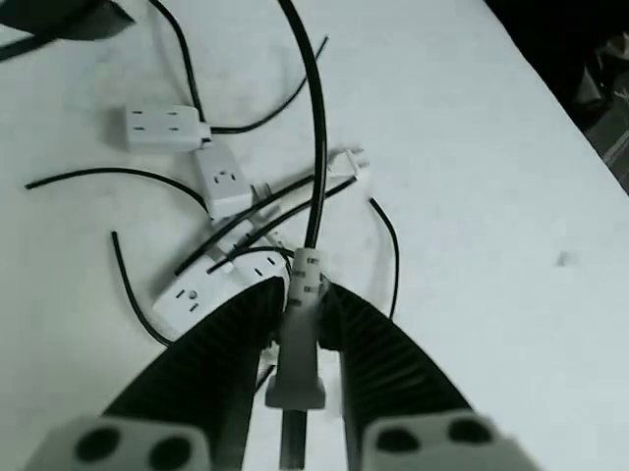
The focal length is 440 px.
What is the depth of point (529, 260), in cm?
39.9
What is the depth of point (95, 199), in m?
0.29
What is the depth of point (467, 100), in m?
0.41
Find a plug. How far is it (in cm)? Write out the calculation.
Pixel: (171, 130)
Endpoints: (166, 153), (167, 107)
Size in the image = sqrt((167 - 166)^2 + (153 - 107)^2) = 46 px
True size ≈ 3.1 cm
Depth = focal length * true size / size in the image = 440 * 3.1 / 46 = 29.7 cm
